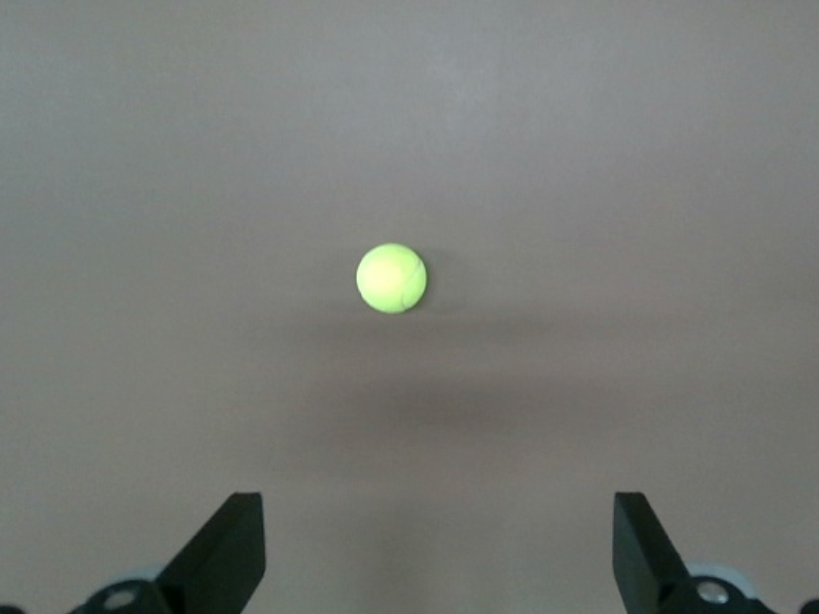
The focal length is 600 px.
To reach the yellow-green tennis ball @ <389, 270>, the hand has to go left.
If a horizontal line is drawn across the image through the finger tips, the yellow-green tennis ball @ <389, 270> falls above it.
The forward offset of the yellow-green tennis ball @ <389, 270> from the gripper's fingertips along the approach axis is 0.385 m.
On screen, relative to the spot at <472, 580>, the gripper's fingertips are higher.
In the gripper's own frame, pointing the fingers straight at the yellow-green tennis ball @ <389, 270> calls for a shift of 0.071 m left and 0.035 m up.
